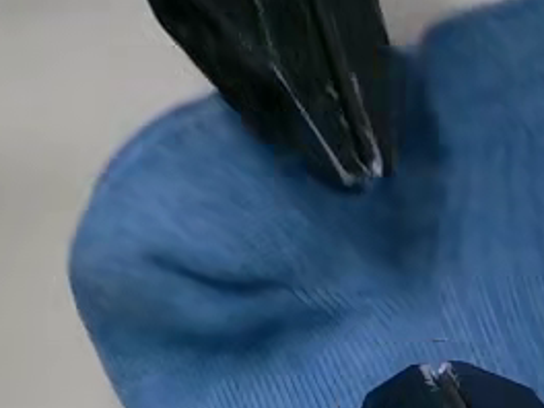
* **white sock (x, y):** No white sock visible
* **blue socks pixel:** [538, 287]
